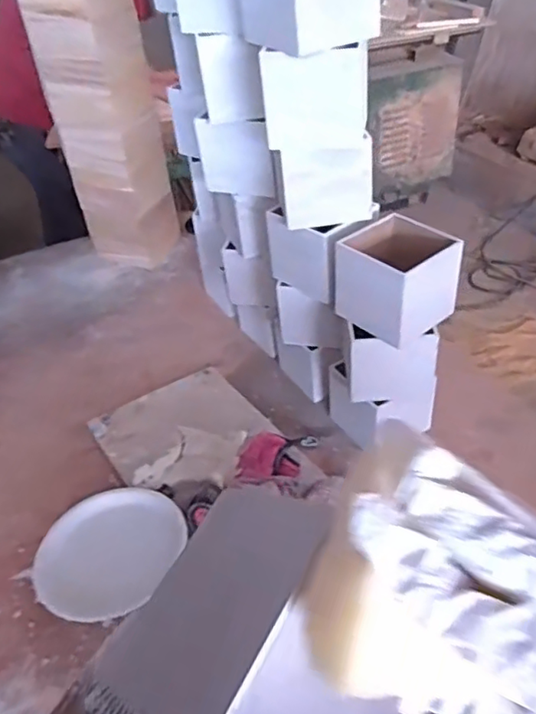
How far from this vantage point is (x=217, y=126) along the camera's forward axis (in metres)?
0.790

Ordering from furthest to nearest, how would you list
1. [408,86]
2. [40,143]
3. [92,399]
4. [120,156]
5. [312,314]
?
[408,86] → [40,143] → [120,156] → [92,399] → [312,314]

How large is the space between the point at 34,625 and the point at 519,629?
2.182 ft

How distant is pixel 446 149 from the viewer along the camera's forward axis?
2616mm

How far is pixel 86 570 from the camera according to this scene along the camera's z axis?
2.274 ft

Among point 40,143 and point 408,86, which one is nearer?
point 40,143

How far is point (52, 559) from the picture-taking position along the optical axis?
0.711m

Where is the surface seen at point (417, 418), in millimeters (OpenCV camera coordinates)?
(214, 86, 826)

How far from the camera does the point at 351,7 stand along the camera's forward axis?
0.593 m

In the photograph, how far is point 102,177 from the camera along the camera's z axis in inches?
47.74

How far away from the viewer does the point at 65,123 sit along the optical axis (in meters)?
1.175

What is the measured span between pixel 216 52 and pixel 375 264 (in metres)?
0.330

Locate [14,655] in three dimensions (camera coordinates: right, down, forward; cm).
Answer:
(-28.4, 33.4, 69.3)

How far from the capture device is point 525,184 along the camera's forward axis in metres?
2.562

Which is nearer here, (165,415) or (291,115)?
(291,115)

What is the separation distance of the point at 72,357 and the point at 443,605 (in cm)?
99.2

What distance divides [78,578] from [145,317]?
61.0 cm

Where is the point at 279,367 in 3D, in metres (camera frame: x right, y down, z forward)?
(0.022, 0.017, 1.028)

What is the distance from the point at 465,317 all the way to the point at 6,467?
182.0 cm

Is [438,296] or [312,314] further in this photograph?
[312,314]

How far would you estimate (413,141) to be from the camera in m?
2.524

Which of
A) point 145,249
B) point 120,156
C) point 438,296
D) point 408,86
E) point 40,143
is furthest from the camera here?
point 408,86

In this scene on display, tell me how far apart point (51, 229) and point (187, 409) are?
1.384 metres
